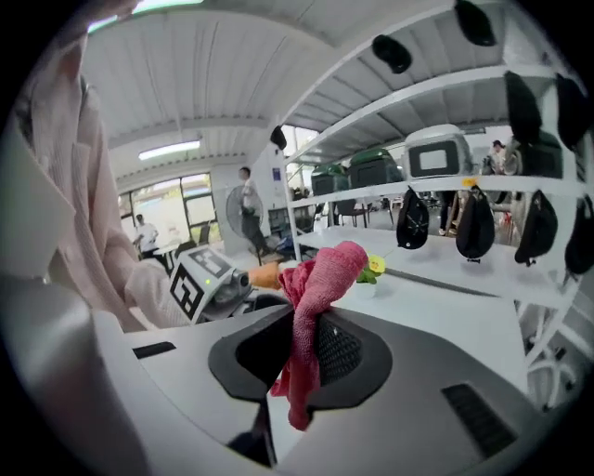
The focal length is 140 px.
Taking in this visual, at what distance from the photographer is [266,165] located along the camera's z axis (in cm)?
435.0

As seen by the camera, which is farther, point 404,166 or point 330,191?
point 330,191

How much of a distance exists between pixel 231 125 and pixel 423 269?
3355 millimetres

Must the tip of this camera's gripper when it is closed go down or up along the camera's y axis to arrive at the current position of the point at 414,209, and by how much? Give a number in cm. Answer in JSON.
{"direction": "up", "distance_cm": 16.6}

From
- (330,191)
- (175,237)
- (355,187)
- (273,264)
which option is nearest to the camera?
(355,187)

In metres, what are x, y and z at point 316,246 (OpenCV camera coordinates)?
(0.113, 0.082, 1.180)

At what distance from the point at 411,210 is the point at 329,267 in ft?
1.96

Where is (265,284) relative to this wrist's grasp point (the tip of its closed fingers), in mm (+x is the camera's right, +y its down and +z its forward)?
(-350, 390, 1160)

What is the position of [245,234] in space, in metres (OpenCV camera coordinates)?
(-0.926, -0.039, 2.138)

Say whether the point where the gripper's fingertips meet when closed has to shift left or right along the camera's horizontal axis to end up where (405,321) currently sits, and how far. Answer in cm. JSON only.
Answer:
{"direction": "right", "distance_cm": 28.2}

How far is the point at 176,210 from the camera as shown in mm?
3082

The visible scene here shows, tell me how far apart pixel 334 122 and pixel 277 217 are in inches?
142.62

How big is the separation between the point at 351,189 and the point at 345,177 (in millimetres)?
175

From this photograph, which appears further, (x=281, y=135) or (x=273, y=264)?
(x=273, y=264)

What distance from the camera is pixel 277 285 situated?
3.991 ft

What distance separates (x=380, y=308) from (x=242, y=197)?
219.2cm

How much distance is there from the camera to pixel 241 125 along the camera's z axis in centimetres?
217.5

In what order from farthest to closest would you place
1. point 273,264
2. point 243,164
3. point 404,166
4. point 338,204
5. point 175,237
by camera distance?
point 243,164
point 175,237
point 338,204
point 273,264
point 404,166

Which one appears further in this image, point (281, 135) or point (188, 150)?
point (188, 150)

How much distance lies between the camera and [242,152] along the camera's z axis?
12.362 feet

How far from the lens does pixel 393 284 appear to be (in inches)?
17.95

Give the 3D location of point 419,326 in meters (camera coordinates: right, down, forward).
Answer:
(0.298, 0.232, 0.264)

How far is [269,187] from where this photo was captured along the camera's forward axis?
4.50m

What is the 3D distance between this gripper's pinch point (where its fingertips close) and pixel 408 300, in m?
0.45

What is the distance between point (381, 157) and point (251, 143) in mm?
3849

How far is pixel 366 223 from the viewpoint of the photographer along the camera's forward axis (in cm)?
229.2

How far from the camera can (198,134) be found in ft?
7.04
